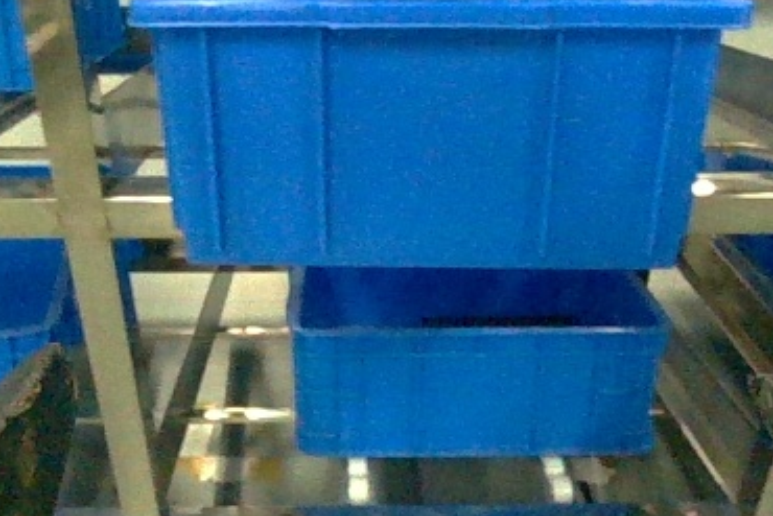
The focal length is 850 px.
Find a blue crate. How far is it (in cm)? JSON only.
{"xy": [452, 65], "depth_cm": 48.4}
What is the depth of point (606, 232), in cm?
52.8
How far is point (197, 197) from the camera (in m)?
0.524
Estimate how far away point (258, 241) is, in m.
0.535
